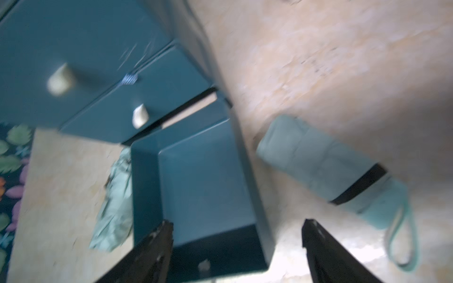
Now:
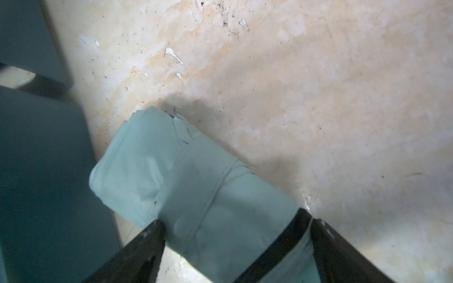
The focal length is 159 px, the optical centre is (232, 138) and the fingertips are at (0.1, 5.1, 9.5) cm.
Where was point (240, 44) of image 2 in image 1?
[327, 79]
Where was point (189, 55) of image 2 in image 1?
[296, 88]
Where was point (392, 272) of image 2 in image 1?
out of view
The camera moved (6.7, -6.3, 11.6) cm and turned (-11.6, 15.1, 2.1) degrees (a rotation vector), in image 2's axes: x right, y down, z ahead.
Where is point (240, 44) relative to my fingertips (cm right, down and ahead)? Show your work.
Match in image 1: (327, 79)
Lens distortion: small
With the camera's turn undone = (327, 79) rotated by (11.6, -15.1, -2.1) degrees = (280, 46)
Parallax in x = 280 − 240 = 40 px
Pixels from centre = 280 − 232 = 48 px
Depth = (focal length × move right − pixels from centre × move ahead) ÷ parallax = (159 × 6.7 − 48 × 11.6) ÷ 40 = (1065.3 − 556.8) ÷ 40 = 508.5 ÷ 40 = 12.7 cm
Right of the camera ≈ 0.6 cm
Down from the camera ≈ -7.0 cm
From the fingertips = (right, down, depth) − fingertips = (0.6, -7.0, 12.7) − (0.1, 5.1, 9.5) = (0.5, -12.1, 3.2) cm
Would closing now pinch that exact spot? no
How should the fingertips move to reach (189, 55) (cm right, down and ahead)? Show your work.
Match in image 1: (296, 88)
Lens distortion: small
With the camera's turn undone = (296, 88) rotated by (11.6, -15.1, -2.1) degrees = (252, 53)
Parallax in x = 252 − 189 = 63 px
Pixels from centre = 252 − 232 = 20 px
Depth = (focal length × move right − pixels from centre × move ahead) ÷ parallax = (159 × 6.7 − 20 × 11.6) ÷ 63 = (1065.3 − 232) ÷ 63 = 833.3 ÷ 63 = 13.2 cm
Right of the camera ≈ -3.6 cm
Down from the camera ≈ -6.5 cm
From the fingertips = (right, down, depth) − fingertips = (-3.6, -6.5, 13.2) − (0.1, 5.1, 9.5) = (-3.7, -11.6, 3.7) cm
Would closing now pinch that exact spot? no
